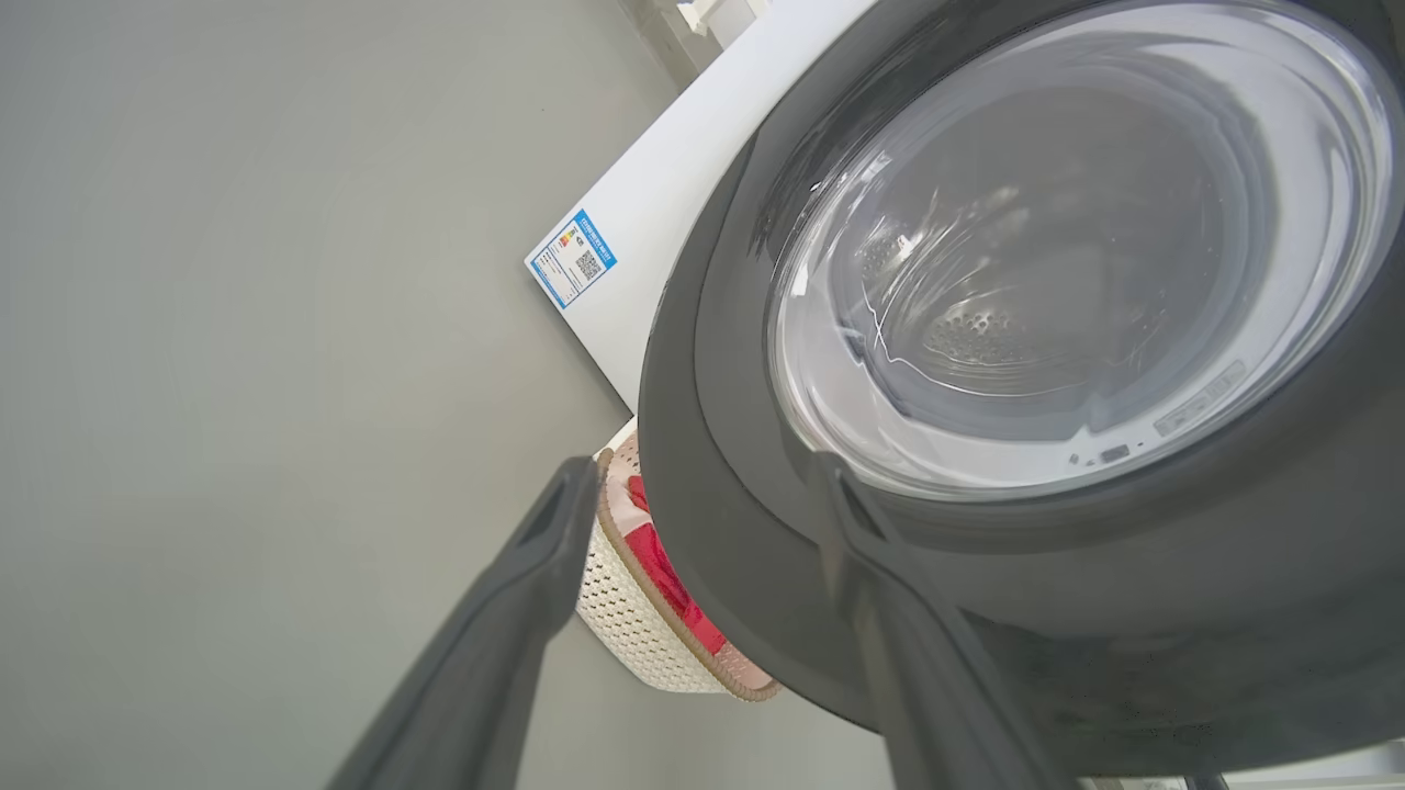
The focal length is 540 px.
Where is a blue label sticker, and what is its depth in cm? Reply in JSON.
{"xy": [573, 261], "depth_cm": 63.0}
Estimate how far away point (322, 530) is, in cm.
43.7
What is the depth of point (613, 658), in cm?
54.6
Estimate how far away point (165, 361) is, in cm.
41.3
